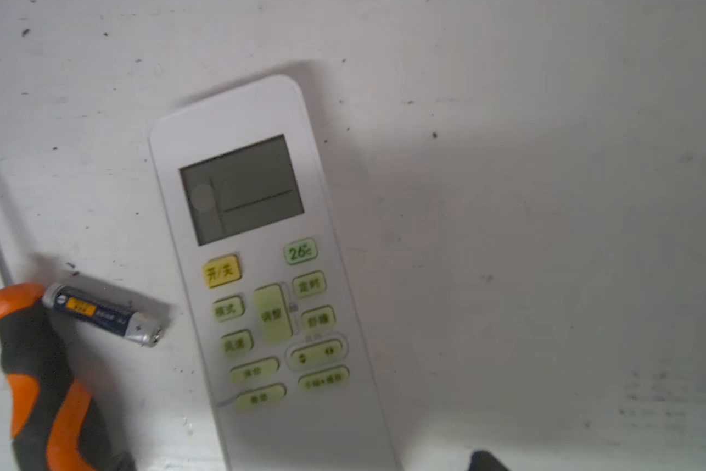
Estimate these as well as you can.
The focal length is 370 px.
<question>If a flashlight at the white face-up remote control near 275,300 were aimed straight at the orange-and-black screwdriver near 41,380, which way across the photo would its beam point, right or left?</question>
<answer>left</answer>
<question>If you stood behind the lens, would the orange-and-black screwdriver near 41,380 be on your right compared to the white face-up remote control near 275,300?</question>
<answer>no</answer>
